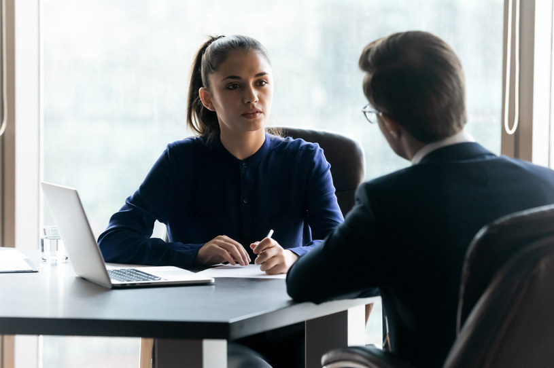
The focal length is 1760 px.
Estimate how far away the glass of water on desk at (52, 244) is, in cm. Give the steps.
Edges: (54, 225), (54, 263)
True span ≈ 10.2 cm
Span in the image = 263 - 225 = 38 px
Distance = focal length * true span / span in the image = 1760 * 10.2 / 38 = 472.4 cm
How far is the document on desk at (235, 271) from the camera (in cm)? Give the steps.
Edges: (196, 273), (285, 273)
True span ≈ 22.9 cm
Span in the image = 285 - 196 = 89 px
Distance = focal length * true span / span in the image = 1760 * 22.9 / 89 = 452.9 cm
